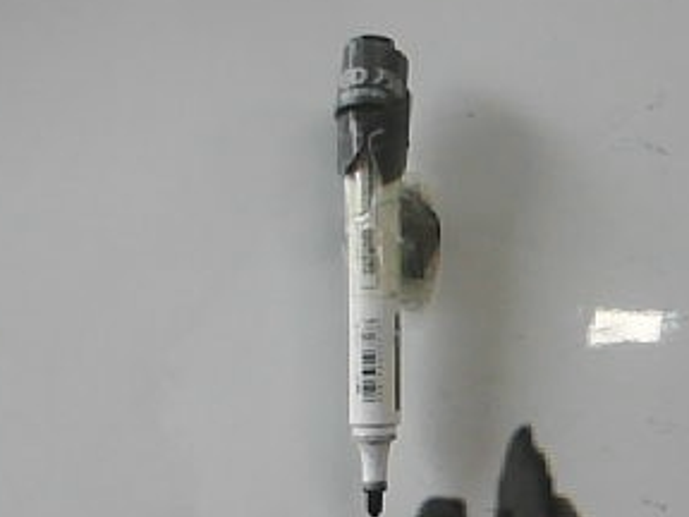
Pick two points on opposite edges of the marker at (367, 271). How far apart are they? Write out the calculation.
True size ~ 12.2 cm
Opposite edges: (361, 477), (375, 36)
Size in pixels = sqrt((375 - 361)**2 + (477 - 36)**2) = 441 px
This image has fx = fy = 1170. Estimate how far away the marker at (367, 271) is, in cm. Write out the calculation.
Depth = focal length * true size / size in pixels = 1170 * 12.2 / 441 = 32.4 cm
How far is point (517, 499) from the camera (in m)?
0.11
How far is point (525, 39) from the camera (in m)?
0.36
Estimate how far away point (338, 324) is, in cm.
35.4
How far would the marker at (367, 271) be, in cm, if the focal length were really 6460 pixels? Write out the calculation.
Depth = focal length * true size / size in pixels = 6460 * 12.2 / 441 = 178.7 cm
